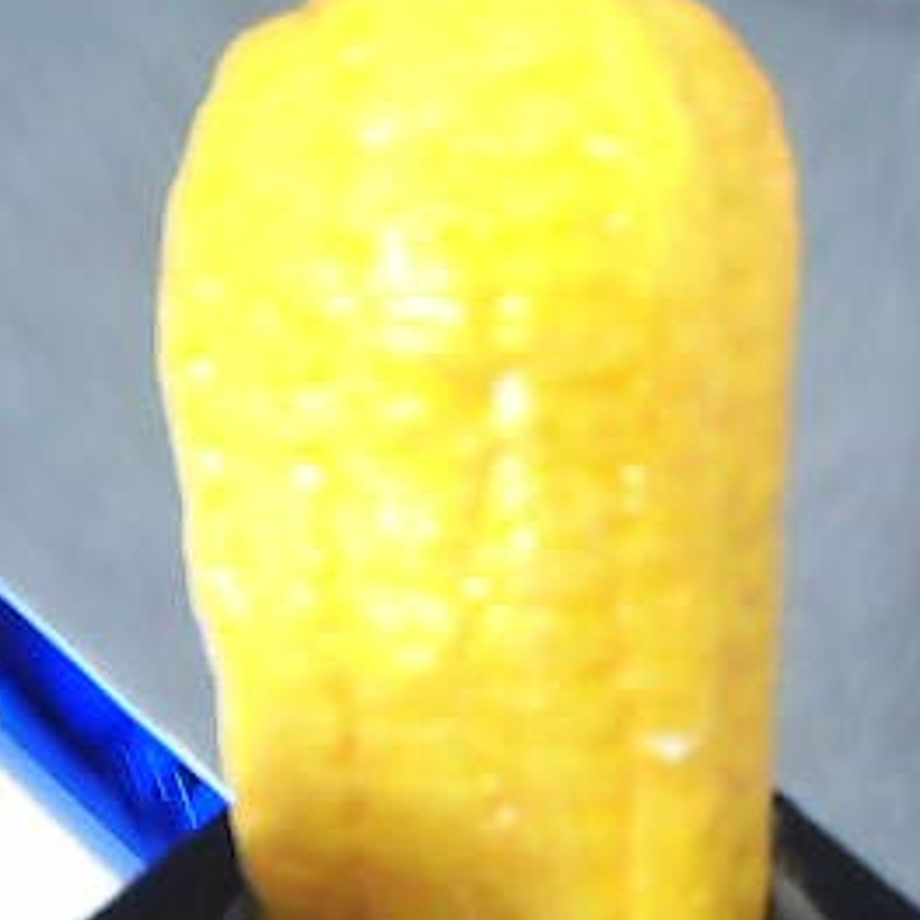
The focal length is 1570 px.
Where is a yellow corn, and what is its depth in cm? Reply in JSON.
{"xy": [487, 561], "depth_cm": 9.2}
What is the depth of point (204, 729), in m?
0.354
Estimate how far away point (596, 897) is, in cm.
9.6
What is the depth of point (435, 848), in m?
0.096
